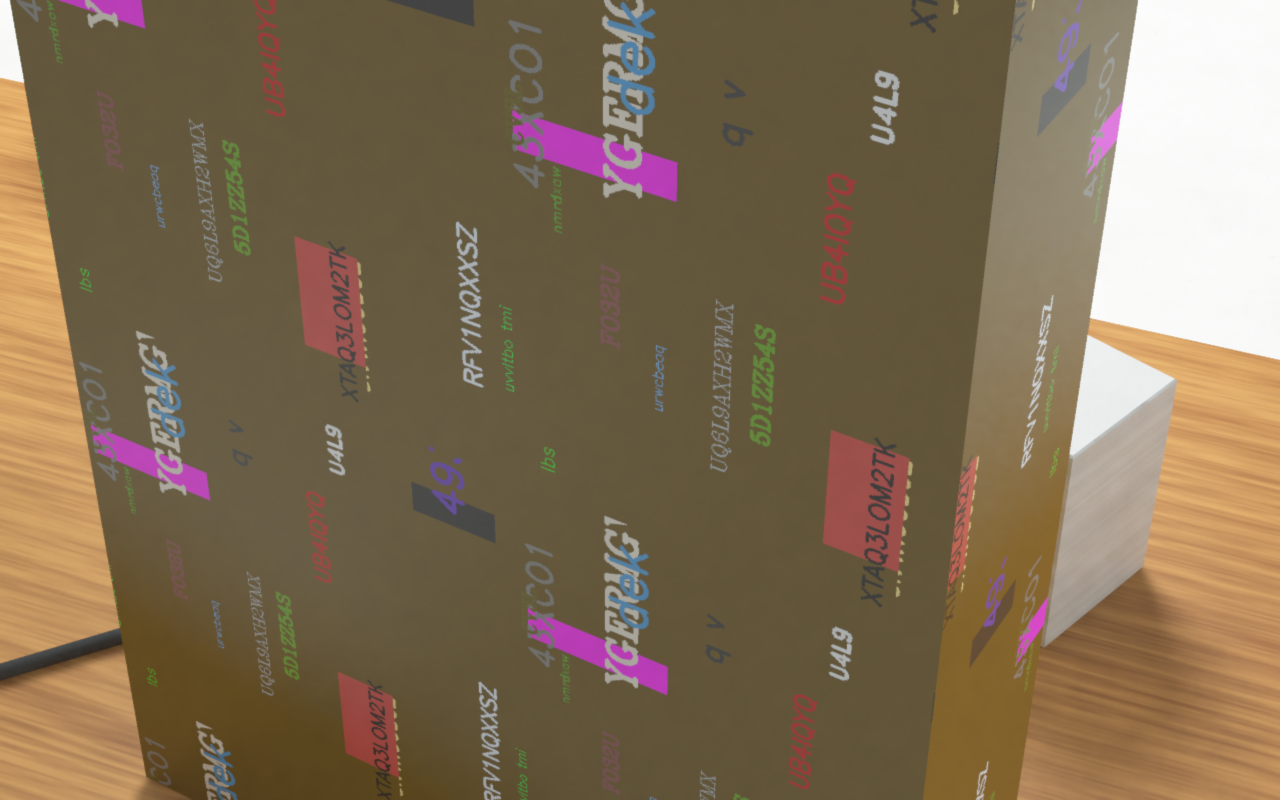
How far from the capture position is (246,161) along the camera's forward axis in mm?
453

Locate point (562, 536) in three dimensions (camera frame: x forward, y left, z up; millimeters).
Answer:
(463, 15, -27)

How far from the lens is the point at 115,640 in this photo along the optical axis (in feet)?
2.089

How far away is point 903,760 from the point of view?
445mm

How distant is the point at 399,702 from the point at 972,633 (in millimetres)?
145

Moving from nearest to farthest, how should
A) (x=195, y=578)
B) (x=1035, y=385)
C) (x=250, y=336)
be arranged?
(x=1035, y=385) < (x=250, y=336) < (x=195, y=578)

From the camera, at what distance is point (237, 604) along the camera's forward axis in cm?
53.6

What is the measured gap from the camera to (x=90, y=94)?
46.7cm

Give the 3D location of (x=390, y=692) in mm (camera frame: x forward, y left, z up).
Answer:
(522, 56, -66)

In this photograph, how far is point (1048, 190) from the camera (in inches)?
15.36

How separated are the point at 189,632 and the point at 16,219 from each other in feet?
0.992

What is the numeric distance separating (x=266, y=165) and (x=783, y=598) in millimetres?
130

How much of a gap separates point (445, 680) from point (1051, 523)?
0.449 ft

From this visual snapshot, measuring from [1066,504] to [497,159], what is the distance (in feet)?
0.809

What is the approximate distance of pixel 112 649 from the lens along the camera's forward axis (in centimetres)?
63.8

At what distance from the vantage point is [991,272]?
377 millimetres

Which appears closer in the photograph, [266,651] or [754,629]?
[754,629]

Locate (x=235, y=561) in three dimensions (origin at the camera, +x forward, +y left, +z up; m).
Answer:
(0.527, 0.092, -0.037)

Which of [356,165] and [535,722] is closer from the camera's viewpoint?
[356,165]

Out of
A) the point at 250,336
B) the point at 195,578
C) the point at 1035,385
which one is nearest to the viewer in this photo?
the point at 1035,385

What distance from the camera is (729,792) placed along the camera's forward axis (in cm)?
47.8

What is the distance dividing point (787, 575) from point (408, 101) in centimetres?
11.2

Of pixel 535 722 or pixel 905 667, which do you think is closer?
pixel 905 667
